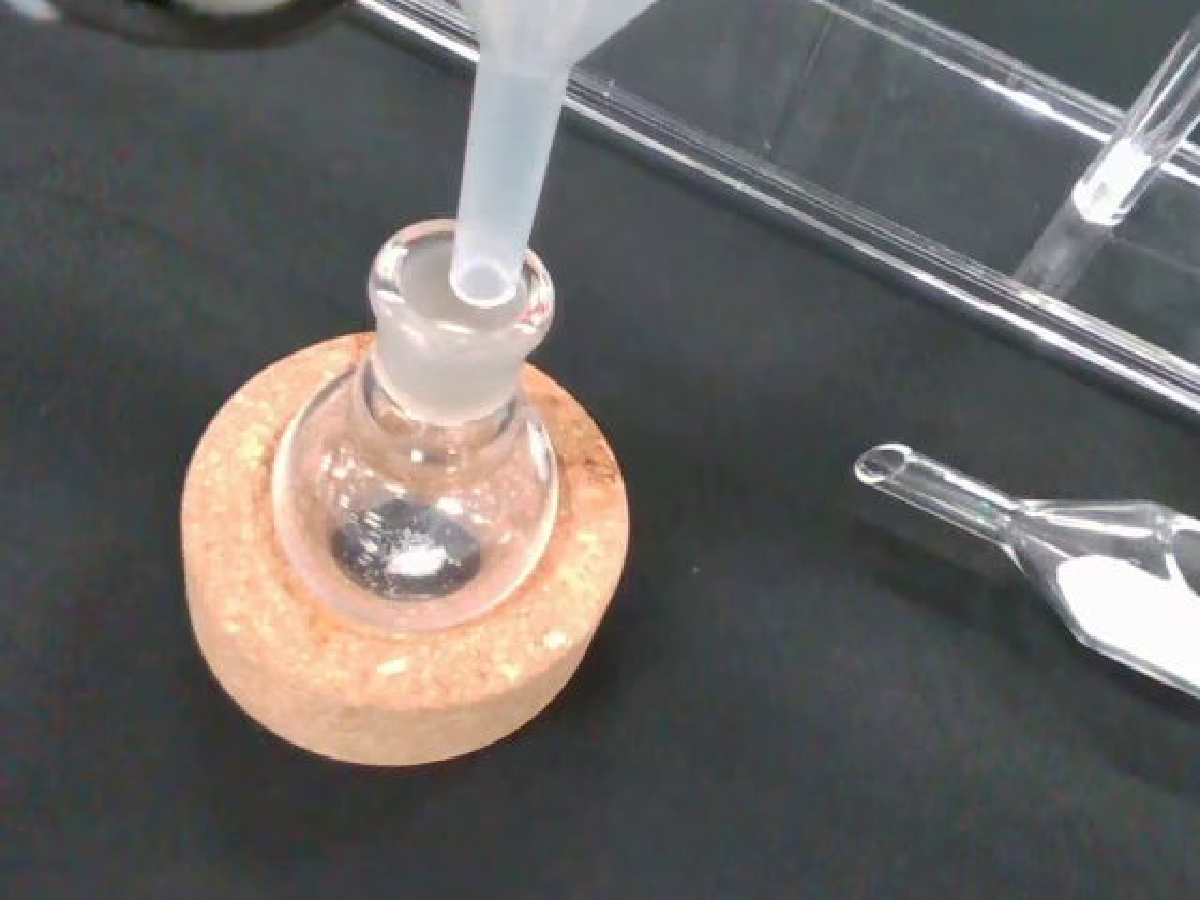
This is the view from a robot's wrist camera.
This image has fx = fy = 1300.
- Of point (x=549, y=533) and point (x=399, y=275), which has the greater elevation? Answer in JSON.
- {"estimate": "point (x=399, y=275)"}
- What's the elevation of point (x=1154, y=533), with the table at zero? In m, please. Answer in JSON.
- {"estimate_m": 0.026}
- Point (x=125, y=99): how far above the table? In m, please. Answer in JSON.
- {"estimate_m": 0.000}
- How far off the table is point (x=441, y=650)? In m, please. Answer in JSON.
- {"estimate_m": 0.029}
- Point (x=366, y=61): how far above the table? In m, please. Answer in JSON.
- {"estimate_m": 0.000}
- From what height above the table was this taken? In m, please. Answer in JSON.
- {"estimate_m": 0.241}
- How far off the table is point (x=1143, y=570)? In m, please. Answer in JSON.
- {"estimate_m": 0.019}
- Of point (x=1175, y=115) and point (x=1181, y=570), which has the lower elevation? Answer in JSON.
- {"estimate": "point (x=1181, y=570)"}
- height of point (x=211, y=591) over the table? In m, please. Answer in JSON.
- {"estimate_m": 0.029}
